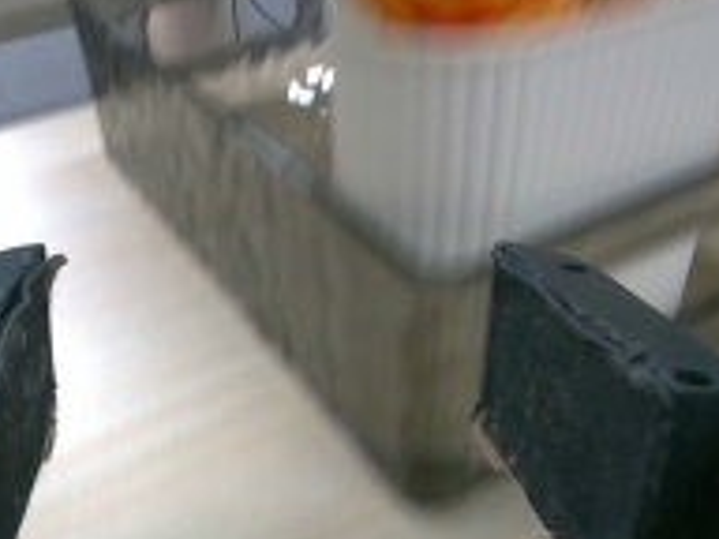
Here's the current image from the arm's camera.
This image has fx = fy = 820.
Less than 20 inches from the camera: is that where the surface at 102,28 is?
yes
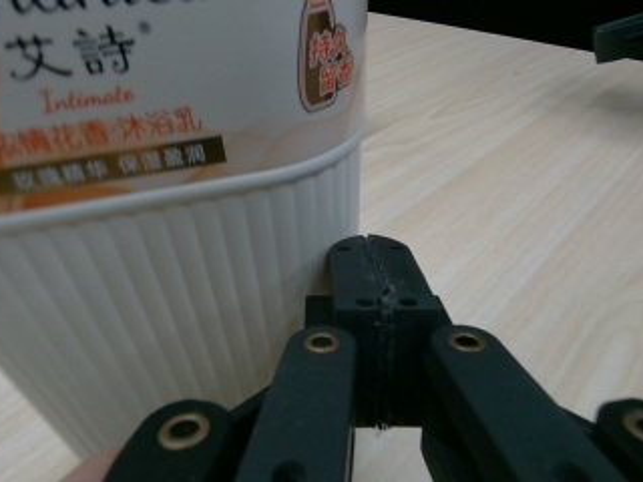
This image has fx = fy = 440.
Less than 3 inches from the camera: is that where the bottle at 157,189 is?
no
